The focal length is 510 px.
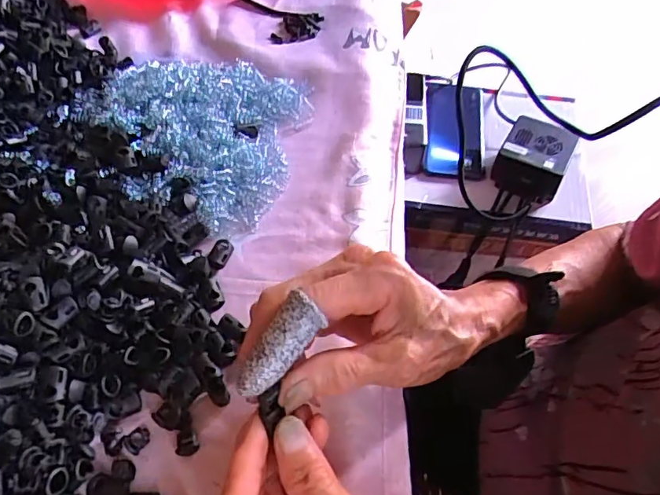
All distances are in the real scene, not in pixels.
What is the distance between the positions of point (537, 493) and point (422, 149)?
0.373 metres

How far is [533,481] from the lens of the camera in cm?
34.6

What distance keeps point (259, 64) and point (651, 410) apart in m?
0.408

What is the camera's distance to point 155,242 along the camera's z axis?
0.342 m

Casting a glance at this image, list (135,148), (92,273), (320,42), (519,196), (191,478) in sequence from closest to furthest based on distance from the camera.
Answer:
1. (191,478)
2. (92,273)
3. (135,148)
4. (320,42)
5. (519,196)

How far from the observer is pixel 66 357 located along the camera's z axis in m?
0.294

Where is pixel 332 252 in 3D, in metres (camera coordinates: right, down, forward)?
(0.002, 0.004, 0.369)

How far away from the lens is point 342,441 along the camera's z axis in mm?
287

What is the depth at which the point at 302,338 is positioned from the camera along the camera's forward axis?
0.232m

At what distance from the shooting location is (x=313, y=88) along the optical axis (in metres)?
0.466

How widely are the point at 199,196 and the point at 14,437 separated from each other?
18.9 cm

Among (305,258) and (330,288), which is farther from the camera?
(305,258)

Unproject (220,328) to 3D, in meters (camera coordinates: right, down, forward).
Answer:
(-0.069, 0.051, 0.325)

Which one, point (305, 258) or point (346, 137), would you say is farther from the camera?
point (346, 137)

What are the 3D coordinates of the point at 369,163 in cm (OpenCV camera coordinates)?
(3.2, -6.9, 41.9)

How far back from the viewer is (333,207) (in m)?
0.388

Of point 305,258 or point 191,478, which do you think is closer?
point 191,478

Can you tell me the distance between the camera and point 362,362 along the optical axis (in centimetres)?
24.3

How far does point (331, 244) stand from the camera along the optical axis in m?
0.371

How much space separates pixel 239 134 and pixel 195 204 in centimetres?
7.5

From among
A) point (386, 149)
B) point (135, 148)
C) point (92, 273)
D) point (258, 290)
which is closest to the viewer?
point (92, 273)

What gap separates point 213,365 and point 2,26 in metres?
0.380

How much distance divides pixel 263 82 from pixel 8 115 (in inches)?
8.42
